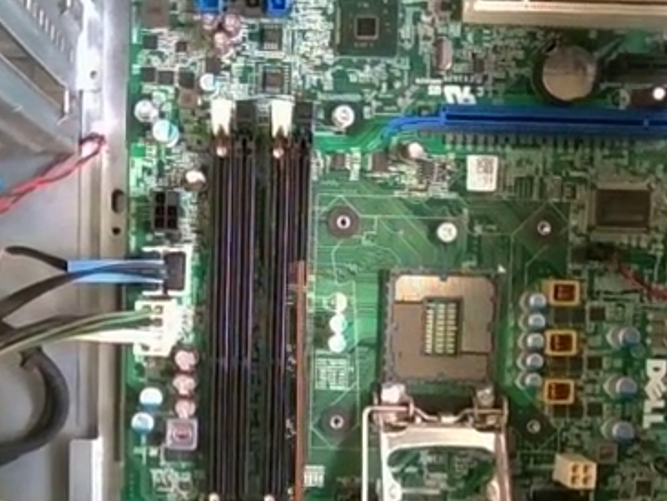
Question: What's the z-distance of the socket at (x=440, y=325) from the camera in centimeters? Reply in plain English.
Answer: It's about 27.6 cm away.

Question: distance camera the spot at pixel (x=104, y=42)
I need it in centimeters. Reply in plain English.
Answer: Around 27.5 cm.

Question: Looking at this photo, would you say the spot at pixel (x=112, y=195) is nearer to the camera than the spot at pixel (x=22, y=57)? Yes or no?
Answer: No.

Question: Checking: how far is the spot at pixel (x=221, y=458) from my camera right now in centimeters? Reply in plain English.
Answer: Depth: 25.9 cm.

